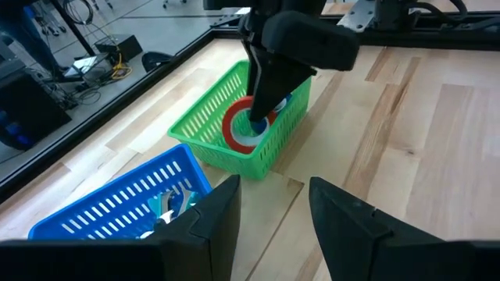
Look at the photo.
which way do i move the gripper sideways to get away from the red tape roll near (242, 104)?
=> right
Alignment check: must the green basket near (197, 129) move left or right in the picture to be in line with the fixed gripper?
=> right
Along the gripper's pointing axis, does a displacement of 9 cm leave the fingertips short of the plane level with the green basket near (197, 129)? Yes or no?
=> yes
